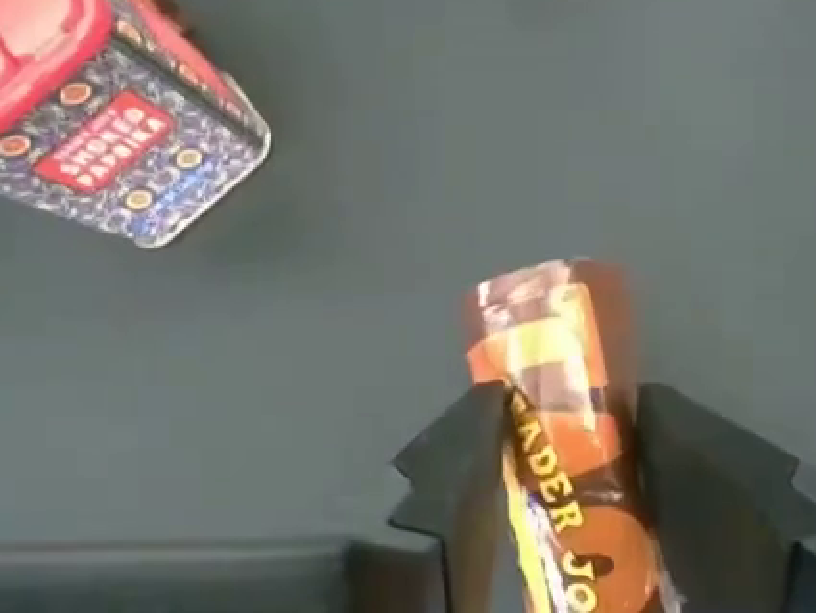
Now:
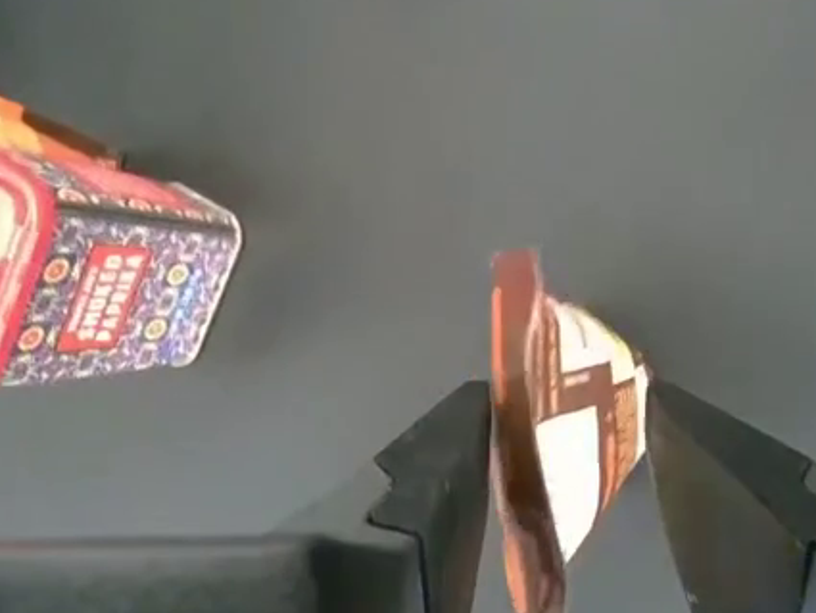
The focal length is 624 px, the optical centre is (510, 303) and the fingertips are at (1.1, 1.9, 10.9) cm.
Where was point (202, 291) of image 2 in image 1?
[203, 185]
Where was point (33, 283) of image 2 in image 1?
[46, 93]
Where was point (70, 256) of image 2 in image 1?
[96, 87]
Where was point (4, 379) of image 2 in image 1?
out of view
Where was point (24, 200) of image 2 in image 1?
[81, 11]
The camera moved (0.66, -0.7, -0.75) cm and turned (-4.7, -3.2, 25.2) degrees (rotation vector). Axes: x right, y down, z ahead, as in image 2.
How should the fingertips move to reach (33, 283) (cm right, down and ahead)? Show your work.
In image 1: (46, 93)
Lens distortion: small
Corrected for the turn = (46, 93) rotated by (4.7, 3.2, -25.2) degrees = (36, 254)
Disparity in y = 254 - 283 = -29 px
Pixels from centre = 254 - 303 = -49 px
Depth = (focal length * move down - pixels from centre * move ahead) / disparity = (624 * (-0.7) - (-49) * (-0.75)) / (-29) = (-436.8 - 36.75) / (-29) = -473.55 / (-29) = 16.3 cm
Right of the camera = (x - centre x) * depth / focal length = (33 - 510) * 16.3 / 624 = -12.5 cm
Down from the camera = (y - centre y) * depth / focal length = (283 - 303) * 16.3 / 624 = -0.5 cm
From the fingertips = (right, down, depth) - fingertips = (-12.5, -0.5, 16.3) - (1.1, 1.9, 10.9) = (-13.6, -2.4, 5.4) cm
Between the fingers? no
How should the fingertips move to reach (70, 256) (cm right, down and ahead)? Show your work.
In image 1: (96, 87)
Lens distortion: small
Corrected for the turn = (96, 87) rotated by (4.7, 3.2, -25.2) degrees = (75, 228)
Disparity in y = 228 - 256 = -28 px
Pixels from centre = 228 - 303 = -75 px
Depth = (focal length * move down - pixels from centre * move ahead) / disparity = (624 * (-0.7) - (-75) * (-0.75)) / (-28) = (-436.8 - 56.25) / (-28) = -493.05 / (-28) = 17.6 cm
Right of the camera: about -12.6 cm
Down from the camera: about -1.3 cm
From the fingertips = (right, down, depth) - fingertips = (-12.6, -1.3, 17.6) - (1.1, 1.9, 10.9) = (-13.7, -3.2, 6.7) cm
Between the fingers? no
